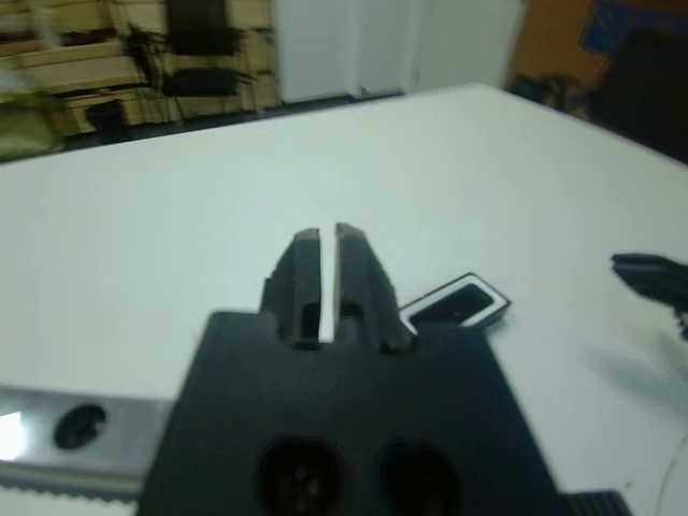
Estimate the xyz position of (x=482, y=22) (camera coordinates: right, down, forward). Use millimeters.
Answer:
(1227, -1896, 2491)

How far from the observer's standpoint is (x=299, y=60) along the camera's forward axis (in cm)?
290.8

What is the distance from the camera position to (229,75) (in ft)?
7.731

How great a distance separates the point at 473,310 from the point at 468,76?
3141mm

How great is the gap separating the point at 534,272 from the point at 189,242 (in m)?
0.403

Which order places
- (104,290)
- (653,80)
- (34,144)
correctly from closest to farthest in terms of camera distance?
(104,290) < (653,80) < (34,144)

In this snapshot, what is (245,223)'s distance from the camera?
409mm

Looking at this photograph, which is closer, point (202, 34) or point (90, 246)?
point (90, 246)

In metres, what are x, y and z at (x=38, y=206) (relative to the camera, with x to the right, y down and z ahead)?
(-0.391, -0.072, 0.421)

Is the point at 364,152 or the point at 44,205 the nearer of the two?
the point at 44,205

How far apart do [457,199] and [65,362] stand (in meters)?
0.494

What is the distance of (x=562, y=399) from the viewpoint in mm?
252

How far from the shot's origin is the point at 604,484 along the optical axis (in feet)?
0.676

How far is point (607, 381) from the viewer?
10.43 inches

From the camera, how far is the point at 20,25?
2.126 m

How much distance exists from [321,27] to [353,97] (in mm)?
673

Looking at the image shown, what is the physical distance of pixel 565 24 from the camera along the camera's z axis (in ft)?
6.150

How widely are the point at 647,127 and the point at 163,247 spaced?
1.636 meters

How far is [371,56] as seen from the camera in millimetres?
3090

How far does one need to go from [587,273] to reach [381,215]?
24.9 cm

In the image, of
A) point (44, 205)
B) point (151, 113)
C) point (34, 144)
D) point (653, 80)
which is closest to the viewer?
point (44, 205)

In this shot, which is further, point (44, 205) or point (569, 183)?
point (569, 183)

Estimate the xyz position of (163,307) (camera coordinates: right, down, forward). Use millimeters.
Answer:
(-159, 47, 307)
